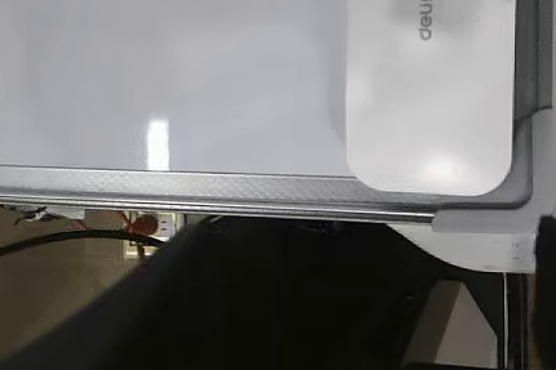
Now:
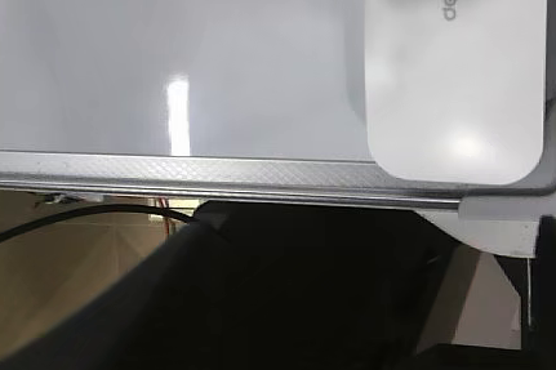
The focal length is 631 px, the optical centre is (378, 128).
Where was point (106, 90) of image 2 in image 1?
[90, 107]
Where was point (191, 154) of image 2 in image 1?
[171, 169]
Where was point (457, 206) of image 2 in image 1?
[431, 220]
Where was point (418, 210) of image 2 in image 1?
[393, 224]
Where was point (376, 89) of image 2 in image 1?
[355, 105]
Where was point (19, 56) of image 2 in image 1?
[6, 72]
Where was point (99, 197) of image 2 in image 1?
[80, 213]
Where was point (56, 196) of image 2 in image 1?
[37, 213]
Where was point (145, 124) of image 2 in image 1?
[128, 140]
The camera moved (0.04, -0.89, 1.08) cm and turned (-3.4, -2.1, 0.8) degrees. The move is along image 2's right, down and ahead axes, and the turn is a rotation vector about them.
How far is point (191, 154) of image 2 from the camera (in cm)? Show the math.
In image 1: (171, 169)
Lens distortion: small
Corrected for the turn = (171, 169) rotated by (3.4, 2.1, -0.8) degrees = (197, 134)
Disparity in y = 134 − 154 = -20 px
Pixels from centre = 134 − 128 = 6 px
Depth = (focal length × move down − pixels from centre × move ahead) ÷ disparity = (631 × (-0.89) − 6 × 1.08) ÷ (-20) = (-561.59 − 6.48) ÷ (-20) = -568.07 ÷ (-20) = 28.4 cm
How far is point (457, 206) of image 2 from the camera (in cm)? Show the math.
In image 1: (431, 220)
Lens distortion: small
Corrected for the turn = (431, 220) rotated by (3.4, 2.1, -0.8) degrees = (455, 181)
Disparity in y = 181 − 206 = -25 px
Pixels from centre = 181 − 128 = 53 px
Depth = (focal length × move down − pixels from centre × move ahead) ÷ disparity = (631 × (-0.89) − 53 × 1.08) ÷ (-25) = (-561.59 − 57.24) ÷ (-25) = -618.83 ÷ (-25) = 24.8 cm
